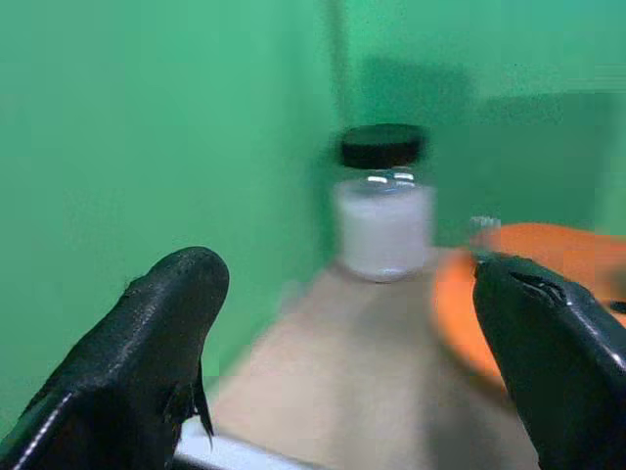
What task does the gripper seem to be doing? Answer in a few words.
Possibly reaching toward objects on a surface
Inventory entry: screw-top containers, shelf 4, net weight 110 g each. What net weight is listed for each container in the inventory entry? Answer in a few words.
110 g each
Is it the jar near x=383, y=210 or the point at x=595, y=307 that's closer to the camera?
point at x=595, y=307
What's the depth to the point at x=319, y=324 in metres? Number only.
0.390
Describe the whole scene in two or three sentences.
Two black gripper fingers frame the view of a beige surface with green walls behind it. A clear jar with a dark lid and whitish contents stands near the corner. On the right, partly hidden by a finger, is a blurry, round orange object.
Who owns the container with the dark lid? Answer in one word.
Unknown
